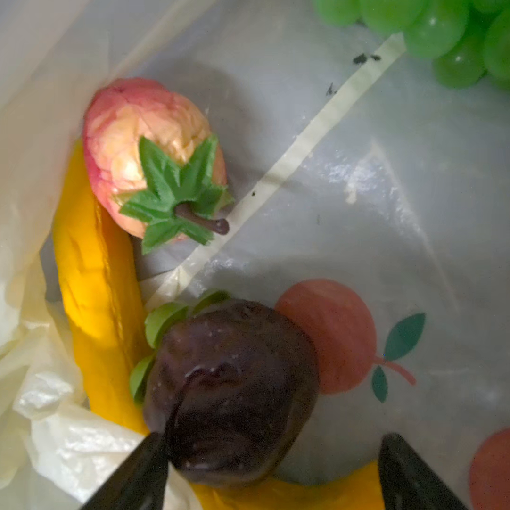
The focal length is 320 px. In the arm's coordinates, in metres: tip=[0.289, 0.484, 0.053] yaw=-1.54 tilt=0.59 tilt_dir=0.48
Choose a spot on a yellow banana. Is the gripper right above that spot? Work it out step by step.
Yellow banana: pixel (97, 286)
Where the gripper would land: (274, 442)
Gap right in the picture ≈ -0.074 m
Gap up in the picture ≈ 0.044 m
Picture right, in the arm's axes = (cos(yaw), sin(yaw)) = (cos(-1.54), sin(-1.54)) = (0.031, -1.000)
Picture up, in the arm's axes = (-sin(yaw), cos(yaw)) = (1.000, 0.031)
Move = gap right · picture right + gap up · picture up = -0.074 · (0.031, -1.000) + 0.044 · (1.000, 0.031) = (0.042, 0.075) m
Goal = tip + move = (0.289, 0.484) + (0.042, 0.075) = (0.331, 0.559) m
Distance to move = √(0.042² + 0.075²) = 0.086 m
Lined up (within 0.02 m)? 0.086 ≥ 0.02, so no
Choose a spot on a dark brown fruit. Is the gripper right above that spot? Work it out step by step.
Dark brown fruit: pixel (229, 389)
Where the gripper would land: (274, 442)
Gap right in the picture ≈ -0.013 m
Gap up in the picture ≈ 0.015 m
Picture right, in the arm's axes = (cos(yaw), sin(yaw)) = (cos(-1.54), sin(-1.54)) = (0.031, -1.000)
Picture up, in the arm's axes = (-sin(yaw), cos(yaw)) = (1.000, 0.031)
Move = gap right · picture right + gap up · picture up = -0.013 · (0.031, -1.000) + 0.015 · (1.000, 0.031) = (0.015, 0.013) m
Goal = tip + move = (0.289, 0.484) + (0.015, 0.013) = (0.304, 0.497) m
Distance to move = √(0.015² + 0.013²) = 0.01985 m
Lined up (within 0.02 m)? 0.01985 < 0.02, so yes
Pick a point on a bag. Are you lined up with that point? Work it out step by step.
Bag: pixel (454, 218)
Where the gripper would land: (274, 442)
Gap right in the picture ≈ 0.060 m
Gap up in the picture ≈ 0.068 m
Picture right, in the arm's axes = (cos(yaw), sin(yaw)) = (cos(-1.54), sin(-1.54)) = (0.031, -1.000)
Picture up, in the arm's axes = (-sin(yaw), cos(yaw)) = (1.000, 0.031)
Move = gap right · picture right + gap up · picture up = 0.060 · (0.031, -1.000) + 0.068 · (1.000, 0.031) = (0.070, -0.058) m
Goal = tip + move = (0.289, 0.484) + (0.070, -0.058) = (0.359, 0.426) m
Distance to move = √(0.070² + (-0.058)²) = 0.091 m
Lined up (within 0.02 m)? 0.091 ≥ 0.02, so no
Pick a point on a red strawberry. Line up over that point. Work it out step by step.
Red strawberry: pixel (133, 137)
Where the gripper would land: (274, 442)
Gap right in the picture ≈ -0.047 m
Gap up in the picture ≈ 0.091 m
Picture right, in the arm's axes = (cos(yaw), sin(yaw)) = (cos(-1.54), sin(-1.54)) = (0.031, -1.000)
Picture up, in the arm's axes = (-sin(yaw), cos(yaw)) = (1.000, 0.031)
Move = gap right · picture right + gap up · picture up = -0.047 · (0.031, -1.000) + 0.091 · (1.000, 0.031) = (0.090, 0.050) m
Goal = tip + move = (0.289, 0.484) + (0.090, 0.050) = (0.379, 0.534) m
Distance to move = √(0.090² + 0.050²) = 0.103 m
Lined up before moving (within 0.02 m)? 0.103 ≥ 0.02, so no
